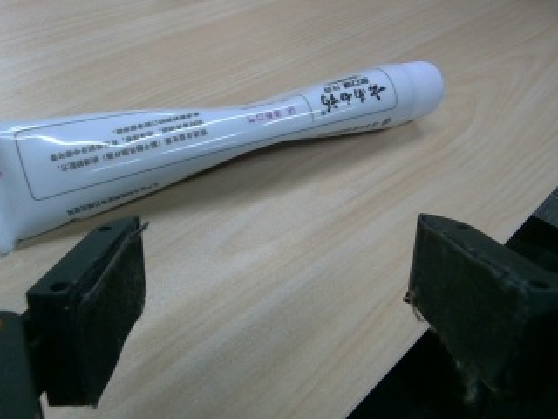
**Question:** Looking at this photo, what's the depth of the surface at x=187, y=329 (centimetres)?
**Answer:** About 12.2 cm.

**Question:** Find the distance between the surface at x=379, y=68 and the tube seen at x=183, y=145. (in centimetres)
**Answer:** About 9.6 cm.

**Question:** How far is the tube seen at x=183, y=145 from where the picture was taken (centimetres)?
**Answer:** About 13.7 cm.

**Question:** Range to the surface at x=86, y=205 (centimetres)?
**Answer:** About 13.0 cm.

